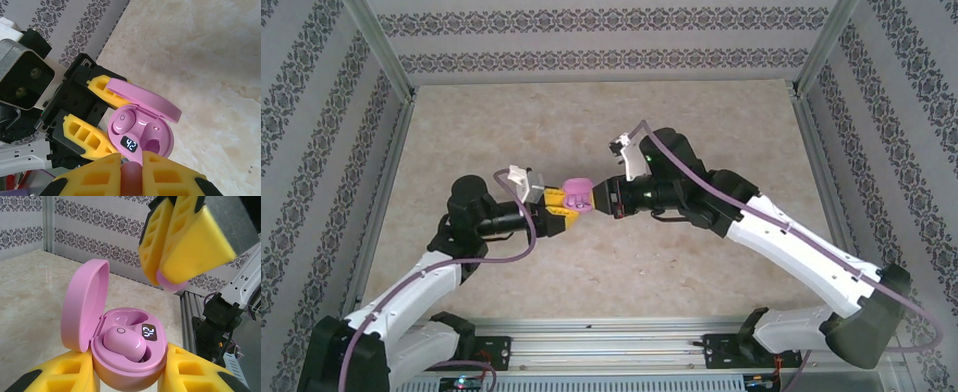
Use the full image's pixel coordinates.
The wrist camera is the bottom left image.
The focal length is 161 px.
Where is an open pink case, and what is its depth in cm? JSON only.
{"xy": [81, 310], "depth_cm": 6.1}
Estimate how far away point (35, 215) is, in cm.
70.7
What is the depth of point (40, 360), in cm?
31.9
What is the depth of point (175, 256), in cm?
8.8
